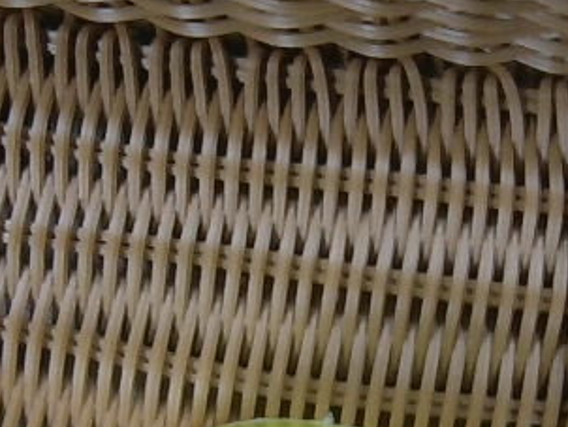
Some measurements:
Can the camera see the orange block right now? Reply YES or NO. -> NO
